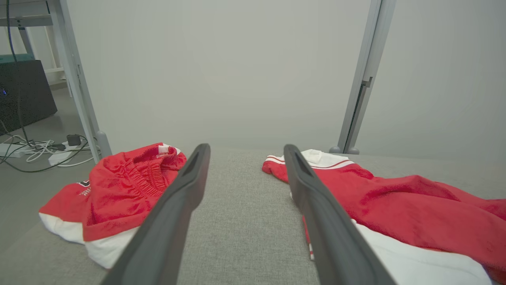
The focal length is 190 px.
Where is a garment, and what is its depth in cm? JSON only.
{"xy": [95, 213], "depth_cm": 21.1}
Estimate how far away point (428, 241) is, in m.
0.205
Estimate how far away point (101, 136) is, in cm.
79.4
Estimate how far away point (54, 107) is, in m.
1.510
